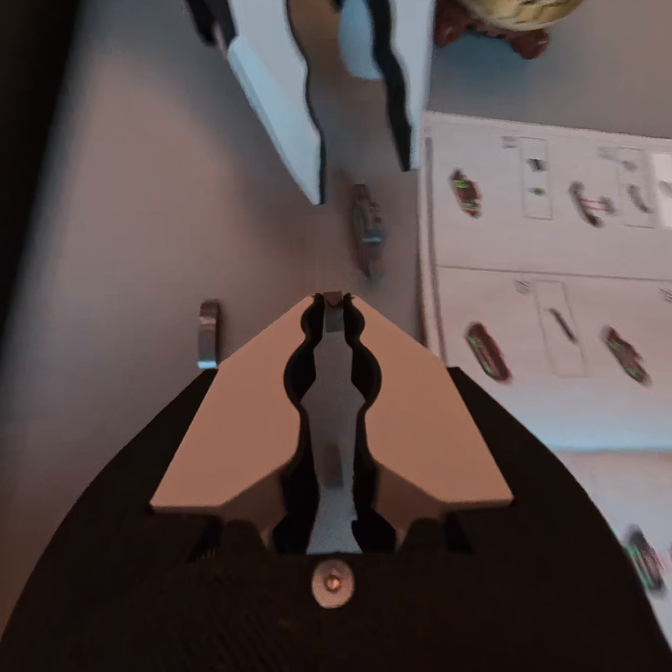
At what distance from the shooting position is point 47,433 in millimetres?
161

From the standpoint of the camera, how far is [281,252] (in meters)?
0.19

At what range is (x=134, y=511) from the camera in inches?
2.52

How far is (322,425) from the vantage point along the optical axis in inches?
6.90

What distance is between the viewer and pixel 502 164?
0.707 feet

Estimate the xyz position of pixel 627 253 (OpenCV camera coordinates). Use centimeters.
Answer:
(17.2, -4.9, 21.2)

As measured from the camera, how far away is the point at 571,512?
63 mm

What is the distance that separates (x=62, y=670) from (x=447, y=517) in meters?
0.06

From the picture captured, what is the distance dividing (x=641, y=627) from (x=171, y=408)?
0.09 m

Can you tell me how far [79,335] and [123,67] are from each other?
0.15m

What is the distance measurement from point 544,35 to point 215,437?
0.29 m

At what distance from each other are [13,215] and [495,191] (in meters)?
0.25

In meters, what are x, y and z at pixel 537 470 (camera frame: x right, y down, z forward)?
(0.039, 0.025, 0.070)

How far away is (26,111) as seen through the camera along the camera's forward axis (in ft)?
0.57

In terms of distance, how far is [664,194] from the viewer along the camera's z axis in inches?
8.82

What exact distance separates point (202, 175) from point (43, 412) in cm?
13.5

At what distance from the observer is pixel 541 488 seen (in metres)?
0.07

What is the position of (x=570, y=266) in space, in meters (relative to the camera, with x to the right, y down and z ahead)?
(0.134, -0.040, 0.205)
